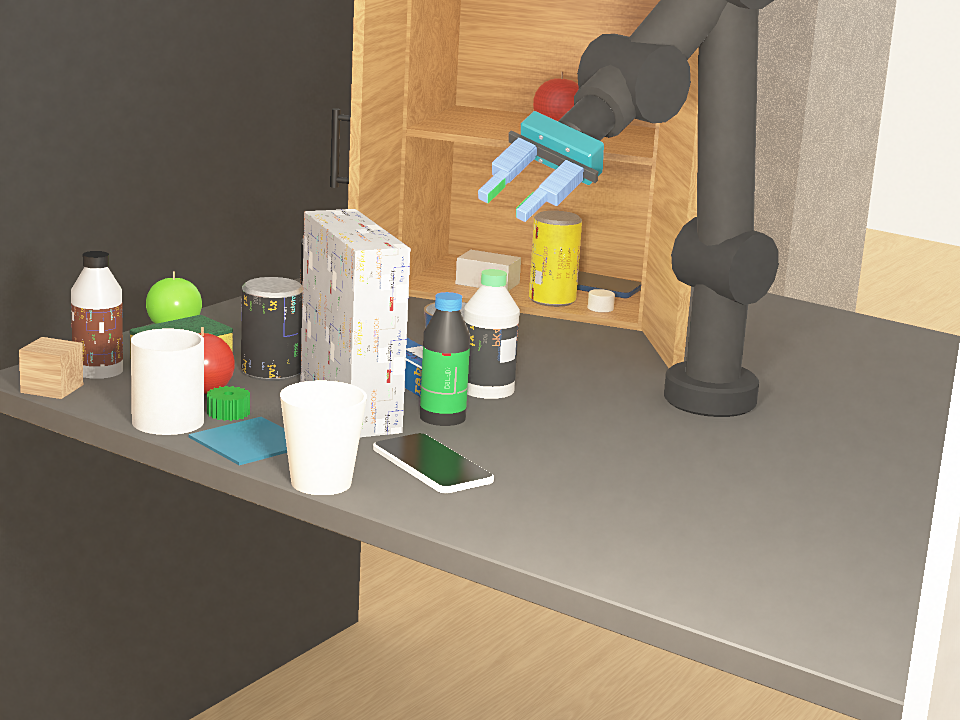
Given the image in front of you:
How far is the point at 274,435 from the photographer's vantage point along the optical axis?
1844mm

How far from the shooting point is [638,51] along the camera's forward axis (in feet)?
5.953

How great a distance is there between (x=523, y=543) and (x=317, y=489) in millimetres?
225

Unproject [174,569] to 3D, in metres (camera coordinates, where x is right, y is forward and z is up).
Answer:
(-0.484, 2.678, -0.332)

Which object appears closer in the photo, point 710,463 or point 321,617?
point 710,463

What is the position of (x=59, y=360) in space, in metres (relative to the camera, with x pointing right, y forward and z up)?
(-0.475, 1.908, -0.001)

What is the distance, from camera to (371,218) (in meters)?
2.227

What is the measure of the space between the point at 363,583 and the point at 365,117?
137.9 centimetres

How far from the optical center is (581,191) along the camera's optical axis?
2470mm

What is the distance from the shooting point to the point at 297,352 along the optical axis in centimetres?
202.1

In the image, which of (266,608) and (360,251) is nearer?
(360,251)

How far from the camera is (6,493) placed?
2.342 m

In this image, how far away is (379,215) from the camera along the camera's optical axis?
225.8cm

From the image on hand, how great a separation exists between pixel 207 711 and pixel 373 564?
2.085ft

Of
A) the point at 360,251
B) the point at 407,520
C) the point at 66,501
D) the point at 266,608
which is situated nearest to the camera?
the point at 407,520

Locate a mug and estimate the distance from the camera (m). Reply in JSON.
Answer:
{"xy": [167, 381], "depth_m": 1.818}

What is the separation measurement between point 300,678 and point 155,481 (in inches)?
21.33

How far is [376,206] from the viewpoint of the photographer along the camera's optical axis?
2240mm

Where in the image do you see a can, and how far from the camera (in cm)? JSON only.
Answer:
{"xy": [555, 258], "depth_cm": 230.8}
